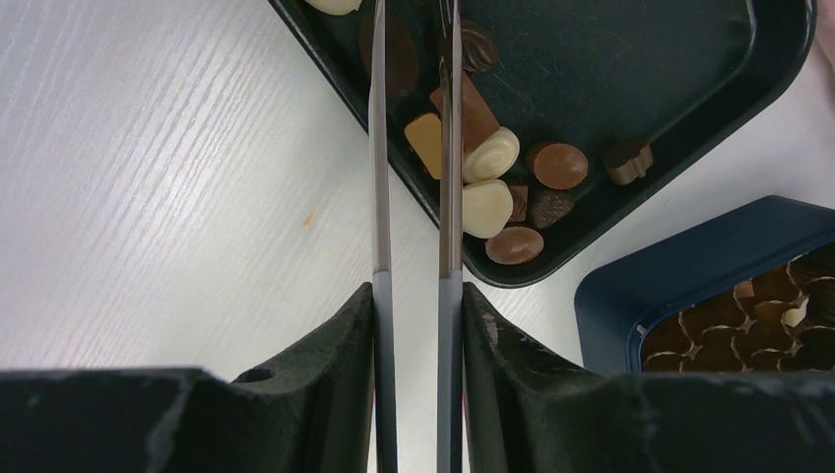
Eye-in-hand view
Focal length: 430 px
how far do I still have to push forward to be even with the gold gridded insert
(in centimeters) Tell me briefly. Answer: I'd say 5.7 cm.
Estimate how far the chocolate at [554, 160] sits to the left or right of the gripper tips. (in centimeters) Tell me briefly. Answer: I'd say 7.3 cm to the right.
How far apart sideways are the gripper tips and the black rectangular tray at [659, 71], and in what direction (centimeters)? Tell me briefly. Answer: Maybe 14.0 cm to the right.
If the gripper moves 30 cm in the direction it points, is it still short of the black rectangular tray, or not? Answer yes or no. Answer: No.
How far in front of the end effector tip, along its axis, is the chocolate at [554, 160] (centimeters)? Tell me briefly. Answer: Still 9.7 cm.
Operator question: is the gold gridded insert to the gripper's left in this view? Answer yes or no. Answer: No.
